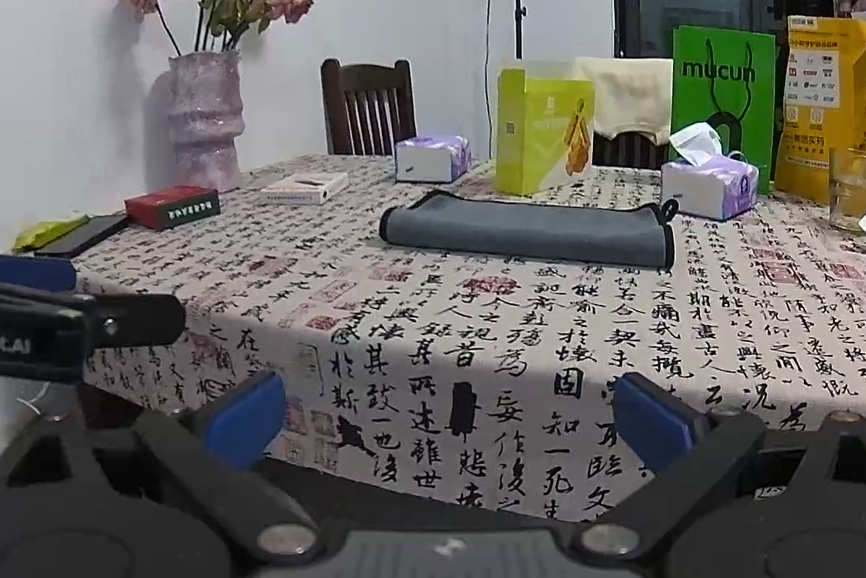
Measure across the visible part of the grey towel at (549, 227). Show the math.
Physical span ≈ 29.2 cm
Edges: (381, 218), (672, 235)
Span in pixels = √((672 - 381)² + (235 - 218)²) = 291 px
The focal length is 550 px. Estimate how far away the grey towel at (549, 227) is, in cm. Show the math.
Distance from the camera = focal length · physical span / span in pixels = 550 · 29.2 / 291 = 55.2 cm
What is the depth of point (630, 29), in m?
2.191
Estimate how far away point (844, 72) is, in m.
0.678
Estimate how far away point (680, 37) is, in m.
0.802
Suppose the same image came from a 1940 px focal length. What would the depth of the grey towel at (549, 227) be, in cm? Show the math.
Distance from the camera = focal length · physical span / span in pixels = 1940 · 29.2 / 291 = 194.7 cm
